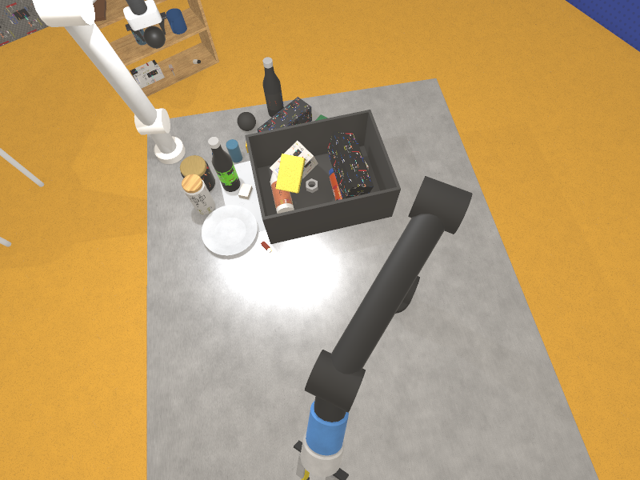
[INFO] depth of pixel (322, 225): 1.20 m
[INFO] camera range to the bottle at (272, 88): 1.31 m
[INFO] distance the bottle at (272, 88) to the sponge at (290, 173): 0.36 m
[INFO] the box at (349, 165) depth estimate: 1.16 m
